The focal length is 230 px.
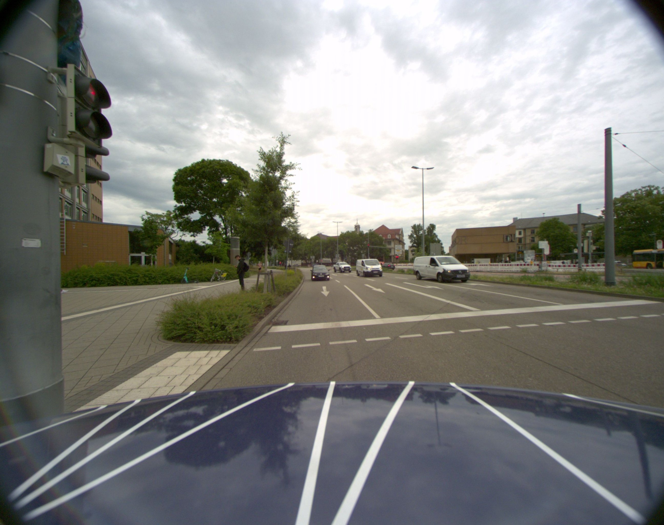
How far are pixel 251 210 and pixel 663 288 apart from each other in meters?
16.8

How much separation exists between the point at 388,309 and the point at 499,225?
4353cm

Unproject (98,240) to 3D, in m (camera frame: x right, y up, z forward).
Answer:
(-20.48, 2.18, 20.34)

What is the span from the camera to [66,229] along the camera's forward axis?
19.2m

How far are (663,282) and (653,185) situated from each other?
8951 centimetres

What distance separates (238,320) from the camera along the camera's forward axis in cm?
510

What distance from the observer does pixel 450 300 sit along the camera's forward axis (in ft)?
29.7

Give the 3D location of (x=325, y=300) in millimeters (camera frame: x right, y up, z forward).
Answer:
(-346, -1588, 10395)

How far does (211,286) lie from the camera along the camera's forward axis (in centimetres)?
1641

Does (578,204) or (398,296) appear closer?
(398,296)

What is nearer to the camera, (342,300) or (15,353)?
(15,353)

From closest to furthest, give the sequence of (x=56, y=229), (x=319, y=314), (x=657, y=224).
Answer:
(x=319, y=314) → (x=56, y=229) → (x=657, y=224)

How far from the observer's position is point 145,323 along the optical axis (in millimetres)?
6271

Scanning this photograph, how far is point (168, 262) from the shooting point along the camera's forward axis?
27956 millimetres

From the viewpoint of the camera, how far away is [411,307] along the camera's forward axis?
8.02m

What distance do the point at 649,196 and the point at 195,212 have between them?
360 ft

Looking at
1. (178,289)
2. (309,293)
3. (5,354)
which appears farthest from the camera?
(178,289)

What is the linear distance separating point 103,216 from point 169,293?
5416cm

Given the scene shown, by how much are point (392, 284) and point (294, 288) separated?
259 inches

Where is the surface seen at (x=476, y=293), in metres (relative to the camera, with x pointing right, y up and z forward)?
(6.57, -1.31, 10.73)

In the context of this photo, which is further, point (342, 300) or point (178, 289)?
point (178, 289)

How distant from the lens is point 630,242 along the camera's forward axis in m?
60.0

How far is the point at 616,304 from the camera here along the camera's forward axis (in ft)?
24.0
